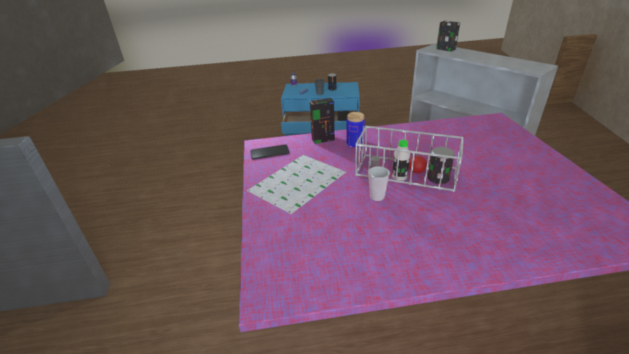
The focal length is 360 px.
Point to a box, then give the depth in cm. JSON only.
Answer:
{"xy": [322, 120], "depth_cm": 144.9}

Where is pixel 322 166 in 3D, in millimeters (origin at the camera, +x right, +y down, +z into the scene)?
(30, -41, 1354)

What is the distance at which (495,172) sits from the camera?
1.268m

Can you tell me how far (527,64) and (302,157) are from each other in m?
1.427

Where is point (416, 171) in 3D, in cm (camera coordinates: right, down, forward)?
(35.8, -2.1, 125.9)

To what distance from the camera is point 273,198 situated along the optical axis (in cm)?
120.1

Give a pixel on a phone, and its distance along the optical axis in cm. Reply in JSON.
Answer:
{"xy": [269, 152], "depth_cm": 144.4}

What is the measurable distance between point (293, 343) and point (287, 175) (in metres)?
0.857

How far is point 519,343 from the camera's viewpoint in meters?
1.622

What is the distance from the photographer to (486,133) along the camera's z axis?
1.510 meters

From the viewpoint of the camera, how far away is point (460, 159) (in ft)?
3.670

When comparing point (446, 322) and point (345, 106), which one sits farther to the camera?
point (345, 106)

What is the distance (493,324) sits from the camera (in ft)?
5.592

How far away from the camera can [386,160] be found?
1.367 m

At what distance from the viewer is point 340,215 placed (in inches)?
43.87

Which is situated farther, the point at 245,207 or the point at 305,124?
the point at 305,124

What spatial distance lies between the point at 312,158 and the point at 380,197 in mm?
361

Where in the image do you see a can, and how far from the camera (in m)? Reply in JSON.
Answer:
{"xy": [438, 164], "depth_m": 1.181}

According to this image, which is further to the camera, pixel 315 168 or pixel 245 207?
pixel 315 168

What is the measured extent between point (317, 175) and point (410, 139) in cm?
45.7
